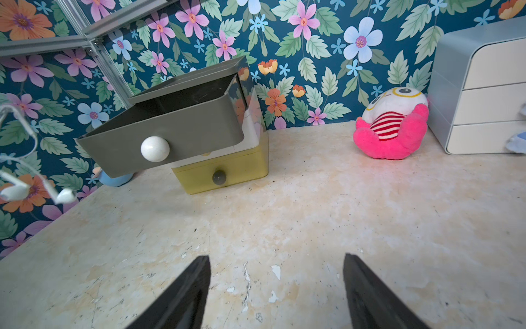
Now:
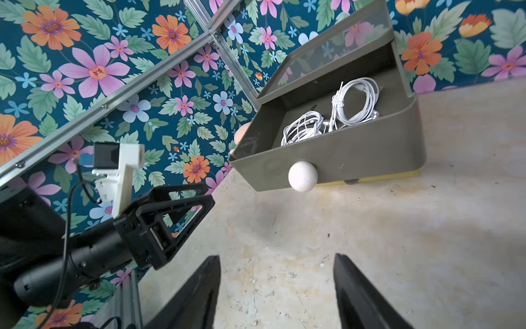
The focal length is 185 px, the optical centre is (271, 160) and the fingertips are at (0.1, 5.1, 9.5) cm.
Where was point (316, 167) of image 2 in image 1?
[169, 142]
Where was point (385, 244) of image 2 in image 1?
[238, 224]
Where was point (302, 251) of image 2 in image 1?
[166, 250]
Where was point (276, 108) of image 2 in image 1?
[151, 113]
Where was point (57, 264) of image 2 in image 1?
out of view
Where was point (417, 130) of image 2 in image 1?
[231, 112]
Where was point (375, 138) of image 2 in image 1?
[207, 116]
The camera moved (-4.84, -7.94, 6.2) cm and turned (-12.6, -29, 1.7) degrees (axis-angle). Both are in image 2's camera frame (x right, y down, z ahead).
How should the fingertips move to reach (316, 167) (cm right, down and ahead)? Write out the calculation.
In image 1: (169, 142)
Lens distortion: small
Without the rotation = (169, 142) rotated by (12.6, 29, -1.7) degrees = (269, 105)
Shift in y = 105 - 167 = -62 px
Pixels from centre = 105 - 160 = -55 px
Depth = (focal length * move down - pixels from centre * move ahead) / shift = (185 * (-7.94) - (-55) * 6.2) / (-62) = (-1468.9 - (-341)) / (-62) = -1127.9 / (-62) = 18.2 cm
Right of the camera = (x - centre x) * depth / focal length = (316 - 271) * 18.2 / 185 = 4.4 cm
Down from the camera = (y - centre y) * depth / focal length = (167 - 160) * 18.2 / 185 = 0.7 cm
Offset = (right, down, depth) - fingertips = (4.4, 0.7, 18.2) - (0.1, 5.1, 9.5) = (4.3, -4.4, 8.7) cm
Would the fingertips close on that exact spot? no
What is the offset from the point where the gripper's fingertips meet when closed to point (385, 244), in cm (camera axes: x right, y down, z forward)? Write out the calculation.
In image 1: (238, 224)
Lens distortion: small
Without the rotation = (238, 224) rotated by (12.6, 29, -1.7) degrees = (335, 181)
Shift in y = 181 - 244 = -63 px
Pixels from centre = 181 - 160 = 21 px
Depth = (focal length * move down - pixels from centre * move ahead) / shift = (185 * (-7.94) - 21 * 6.2) / (-63) = (-1468.9 - 130.2) / (-63) = -1599.1 / (-63) = 25.4 cm
Right of the camera: about 15.6 cm
Down from the camera: about 10.9 cm
Offset = (right, down, depth) - fingertips = (15.6, 10.9, 25.4) - (0.1, 5.1, 9.5) = (15.5, 5.8, 15.9) cm
Would the fingertips close on that exact spot? no
